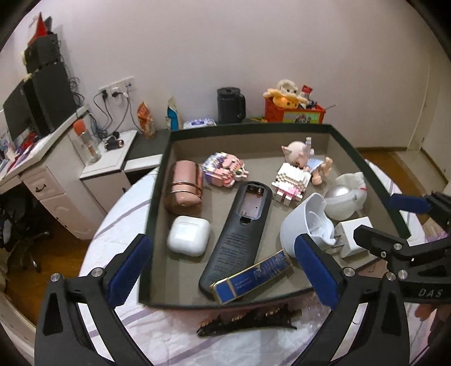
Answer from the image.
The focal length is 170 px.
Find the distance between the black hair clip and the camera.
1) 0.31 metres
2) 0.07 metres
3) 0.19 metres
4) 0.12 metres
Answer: 4
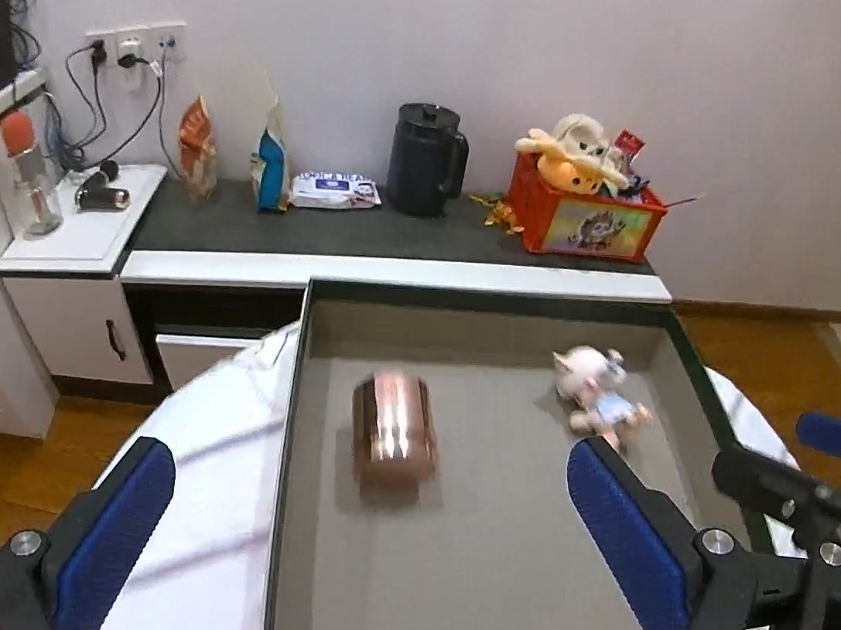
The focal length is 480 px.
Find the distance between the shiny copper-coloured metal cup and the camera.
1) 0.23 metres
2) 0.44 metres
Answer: 1
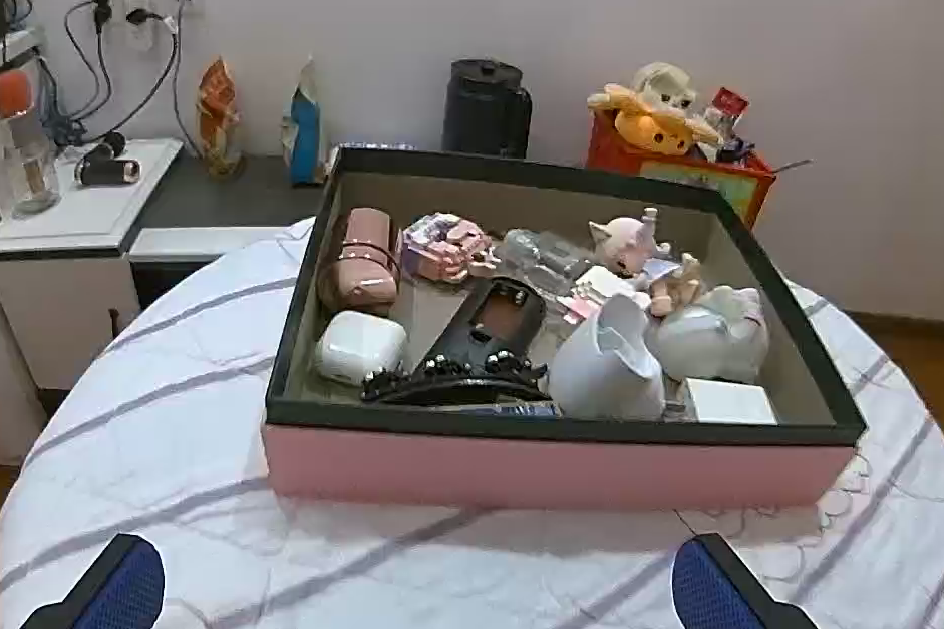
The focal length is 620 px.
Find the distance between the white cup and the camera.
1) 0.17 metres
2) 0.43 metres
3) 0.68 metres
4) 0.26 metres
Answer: 4
